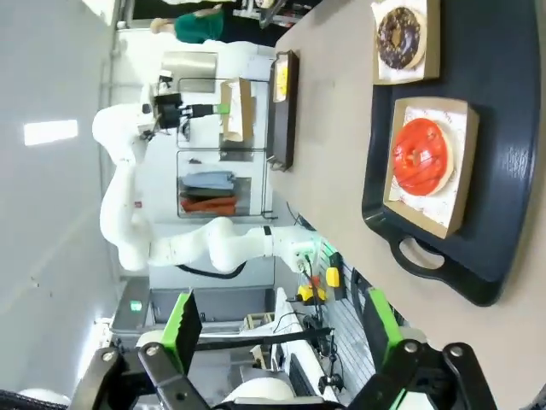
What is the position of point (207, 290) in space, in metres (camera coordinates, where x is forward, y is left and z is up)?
(4.842, 1.126, -1.273)

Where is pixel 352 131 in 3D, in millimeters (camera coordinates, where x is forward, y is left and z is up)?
(561, -143, 152)

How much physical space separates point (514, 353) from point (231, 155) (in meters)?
4.510

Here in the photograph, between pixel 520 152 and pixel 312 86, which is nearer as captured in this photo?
pixel 520 152

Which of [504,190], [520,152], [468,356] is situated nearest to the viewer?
[468,356]

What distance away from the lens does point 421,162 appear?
32.0 centimetres

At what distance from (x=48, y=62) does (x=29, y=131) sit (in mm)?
740

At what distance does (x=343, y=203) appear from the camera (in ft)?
2.010

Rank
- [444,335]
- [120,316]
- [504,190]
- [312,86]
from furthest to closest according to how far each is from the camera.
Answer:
1. [120,316]
2. [312,86]
3. [444,335]
4. [504,190]

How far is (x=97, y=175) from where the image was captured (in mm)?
3743

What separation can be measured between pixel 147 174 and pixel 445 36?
453.2 centimetres

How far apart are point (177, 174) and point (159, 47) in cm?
193.4

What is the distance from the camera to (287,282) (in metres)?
4.097

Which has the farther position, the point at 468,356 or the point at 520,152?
the point at 520,152

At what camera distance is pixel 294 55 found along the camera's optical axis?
84.4cm

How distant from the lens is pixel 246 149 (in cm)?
454.5

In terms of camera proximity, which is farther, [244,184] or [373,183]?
[244,184]

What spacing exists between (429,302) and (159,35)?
4.769 meters

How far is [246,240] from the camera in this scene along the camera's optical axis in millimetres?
1100

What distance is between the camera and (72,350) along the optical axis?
249.5cm

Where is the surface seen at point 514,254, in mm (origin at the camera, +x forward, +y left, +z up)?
(223, -217, -39)

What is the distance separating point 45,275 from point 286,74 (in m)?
2.687

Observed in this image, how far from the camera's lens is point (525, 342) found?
21.0cm
